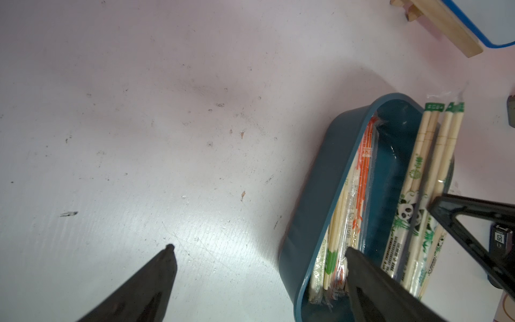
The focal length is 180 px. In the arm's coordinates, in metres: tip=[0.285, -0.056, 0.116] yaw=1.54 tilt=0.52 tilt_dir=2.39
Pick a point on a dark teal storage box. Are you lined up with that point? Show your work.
Dark teal storage box: at (397, 110)
Spot straight below the gripper: (223, 200)
Error right in the image: about 0.182 m
Error up in the image: about 0.090 m
Image right, in the arm's axes = (cos(yaw), sin(yaw)) = (cos(1.54), sin(1.54)) = (0.031, 1.000)
Image up, in the arm's axes = (-sin(yaw), cos(yaw)) = (-1.000, 0.031)
Move = error right * image right + error up * image up = 0.182 * (0.031, 1.000) + 0.090 * (-1.000, 0.031) = (-0.084, 0.185) m
New position = tip + move = (0.285, -0.056) + (-0.084, 0.185) = (0.201, 0.129) m
Distance to move = sqrt((-0.084)^2 + 0.185^2) = 0.203 m
Lined up (within 0.02 m)? 0.203 >= 0.02, so no
